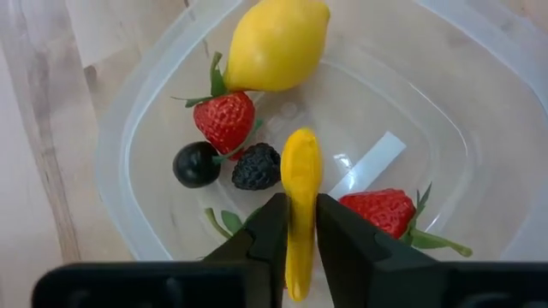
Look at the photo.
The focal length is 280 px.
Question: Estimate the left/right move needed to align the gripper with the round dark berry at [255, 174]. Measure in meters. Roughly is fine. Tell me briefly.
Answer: About 0.02 m left, I think.

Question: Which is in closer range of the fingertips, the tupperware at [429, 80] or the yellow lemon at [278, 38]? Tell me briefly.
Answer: It would be the yellow lemon.

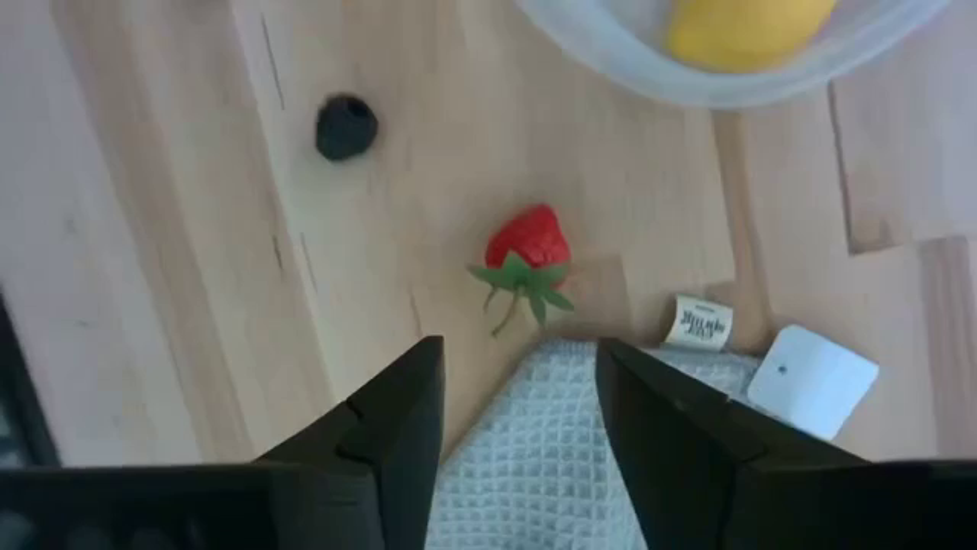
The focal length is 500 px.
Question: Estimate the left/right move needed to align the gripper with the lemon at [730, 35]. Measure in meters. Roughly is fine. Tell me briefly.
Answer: About 0.07 m right, I think.

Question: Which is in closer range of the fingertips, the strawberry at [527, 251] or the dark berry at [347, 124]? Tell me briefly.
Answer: It would be the strawberry.

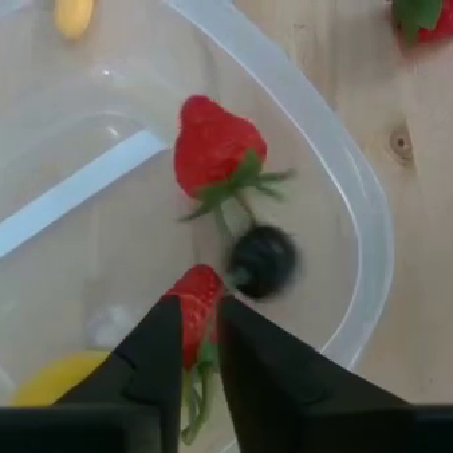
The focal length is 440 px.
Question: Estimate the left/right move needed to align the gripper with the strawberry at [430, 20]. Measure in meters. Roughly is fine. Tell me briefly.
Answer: About 0.09 m right, I think.

